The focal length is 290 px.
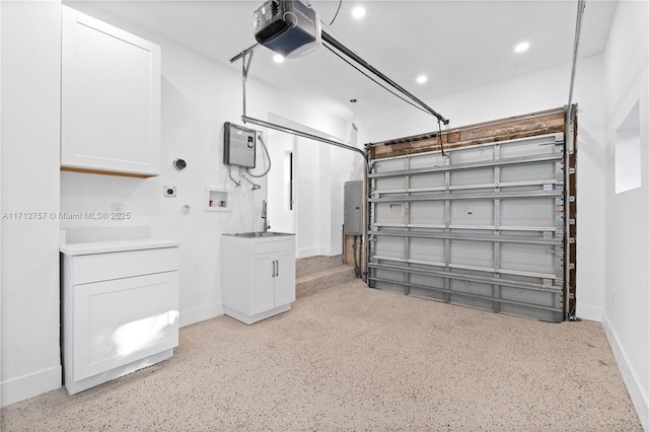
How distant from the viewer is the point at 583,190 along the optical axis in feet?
11.0

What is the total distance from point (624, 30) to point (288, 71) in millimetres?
3182

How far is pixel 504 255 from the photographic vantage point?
376 centimetres

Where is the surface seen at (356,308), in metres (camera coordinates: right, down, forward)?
(0.41, 1.20, 3.77)

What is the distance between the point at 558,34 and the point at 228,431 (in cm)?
437

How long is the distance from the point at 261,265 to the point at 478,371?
2250 millimetres

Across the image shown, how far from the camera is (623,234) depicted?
2.41m

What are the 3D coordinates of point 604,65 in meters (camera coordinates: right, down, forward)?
(3.03, -1.63, 3.16)

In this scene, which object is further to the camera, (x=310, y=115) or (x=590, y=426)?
(x=310, y=115)

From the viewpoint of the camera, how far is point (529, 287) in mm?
3492

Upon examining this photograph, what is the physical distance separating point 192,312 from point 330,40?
300 centimetres

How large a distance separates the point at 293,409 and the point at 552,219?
3489mm

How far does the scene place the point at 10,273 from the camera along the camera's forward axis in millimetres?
1927

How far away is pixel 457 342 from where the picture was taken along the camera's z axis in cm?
282

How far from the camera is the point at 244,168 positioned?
382cm

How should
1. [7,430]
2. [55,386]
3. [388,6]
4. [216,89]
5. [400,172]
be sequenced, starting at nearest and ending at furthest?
[7,430] → [55,386] → [388,6] → [216,89] → [400,172]

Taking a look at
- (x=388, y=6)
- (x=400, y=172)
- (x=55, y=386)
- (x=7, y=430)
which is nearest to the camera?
(x=7, y=430)

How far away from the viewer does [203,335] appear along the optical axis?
2.94m

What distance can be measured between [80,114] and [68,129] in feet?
0.50

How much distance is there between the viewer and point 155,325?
2320mm

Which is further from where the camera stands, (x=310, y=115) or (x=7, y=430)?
(x=310, y=115)

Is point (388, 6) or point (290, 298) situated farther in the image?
point (290, 298)

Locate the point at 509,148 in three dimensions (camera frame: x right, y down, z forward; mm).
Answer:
(2359, -860, 3730)
